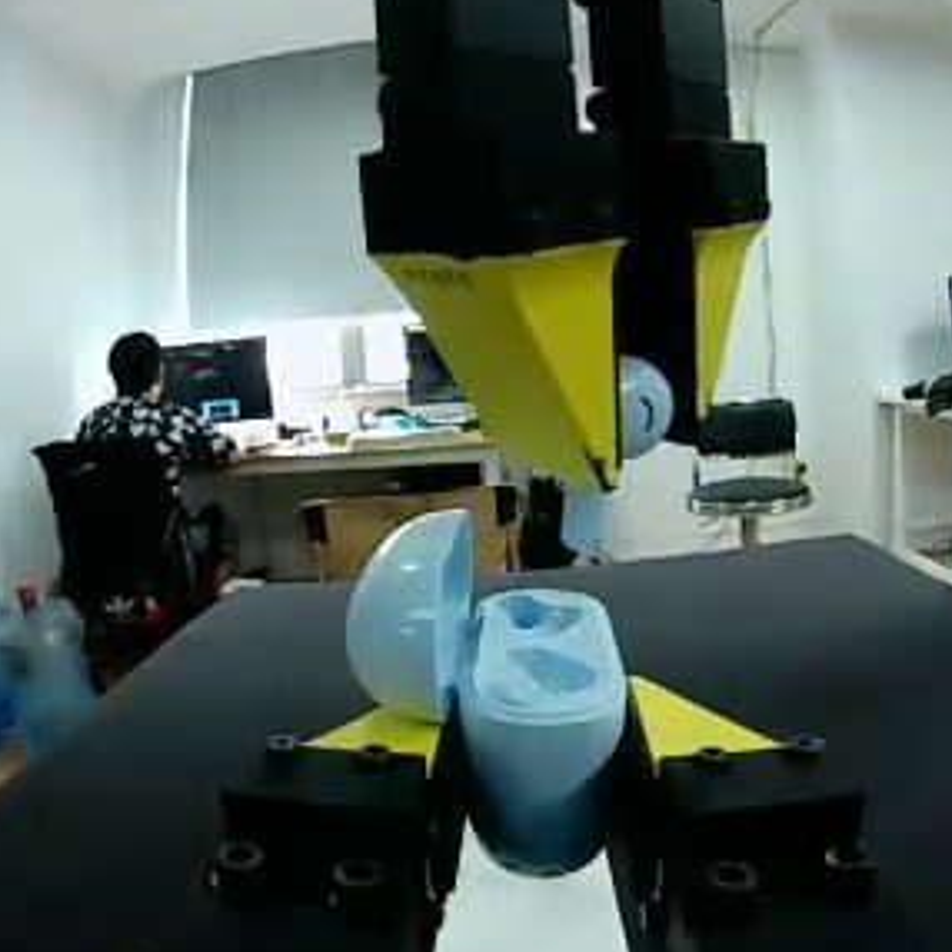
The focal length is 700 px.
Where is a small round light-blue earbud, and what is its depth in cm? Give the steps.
Location: (640, 407)
Edges: (645, 361), (645, 451)
Size in the image = 451 - 361 = 90 px
Real size ≈ 1.3 cm
Distance from the camera = focal length · real size / size in the image = 700 · 1.3 / 90 = 10.1 cm
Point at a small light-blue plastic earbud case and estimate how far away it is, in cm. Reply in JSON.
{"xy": [537, 723], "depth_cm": 8.9}
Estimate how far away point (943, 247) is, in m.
2.710
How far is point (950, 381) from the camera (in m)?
2.206
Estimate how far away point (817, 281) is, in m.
2.915
